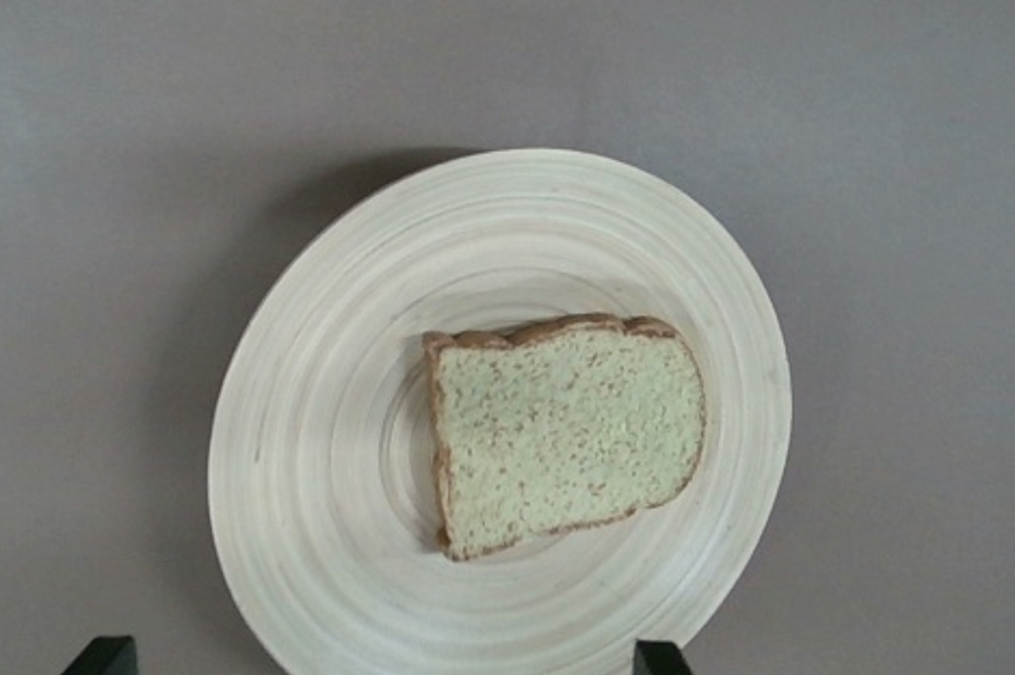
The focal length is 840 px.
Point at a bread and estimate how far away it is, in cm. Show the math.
Pixel: (568, 422)
Edges: (436, 448), (704, 414)
Size in pixels = √((704 − 436)² + (448 − 414)²) = 270 px
Actual size ≈ 14.3 cm
Distance = focal length × actual size ÷ size in pixels = 840 × 14.3 ÷ 270 = 44.5 cm
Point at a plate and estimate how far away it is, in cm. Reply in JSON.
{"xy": [513, 639], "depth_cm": 45.9}
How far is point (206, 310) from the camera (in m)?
0.394
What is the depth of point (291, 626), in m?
0.407
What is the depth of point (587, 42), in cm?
41.4
